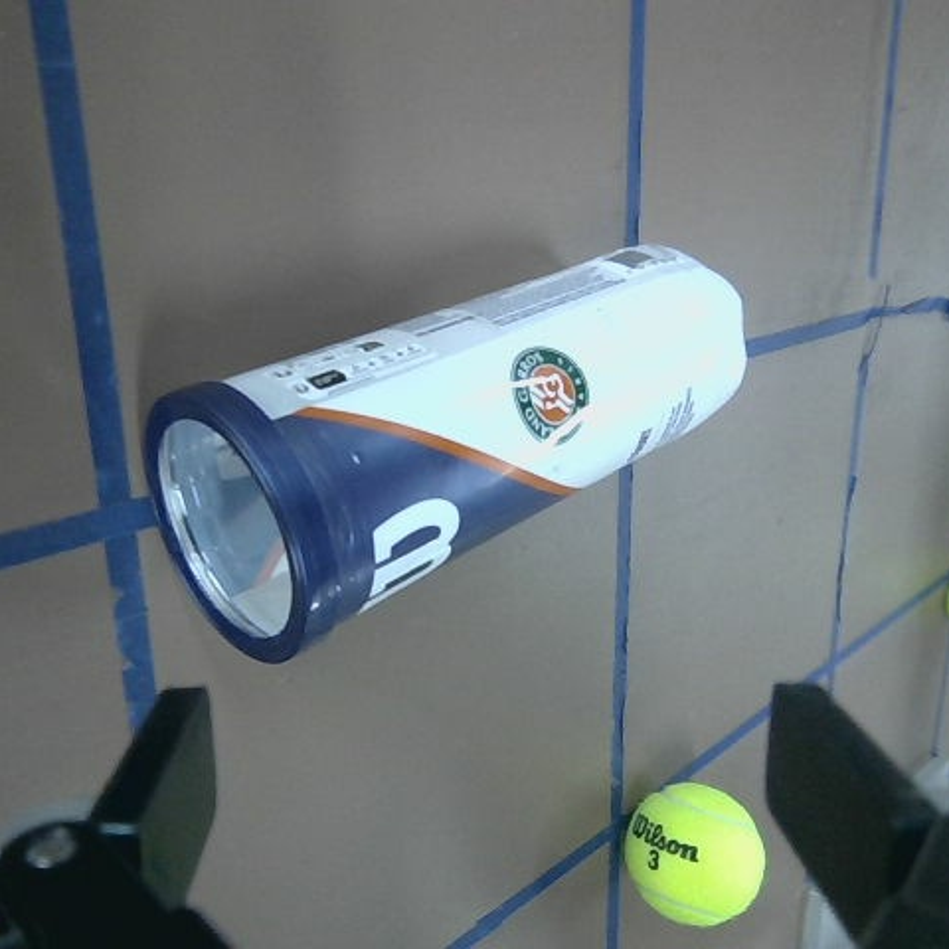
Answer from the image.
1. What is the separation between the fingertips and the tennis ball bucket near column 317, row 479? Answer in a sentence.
From the end effector fingertips to the tennis ball bucket near column 317, row 479 it is 0.080 metres.
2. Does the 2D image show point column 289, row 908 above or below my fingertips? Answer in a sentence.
In the 2D image, point column 289, row 908 is below the fingertips.
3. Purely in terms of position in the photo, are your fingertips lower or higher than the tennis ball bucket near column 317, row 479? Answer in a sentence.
In the photo, the fingertips appear lower than the tennis ball bucket near column 317, row 479.
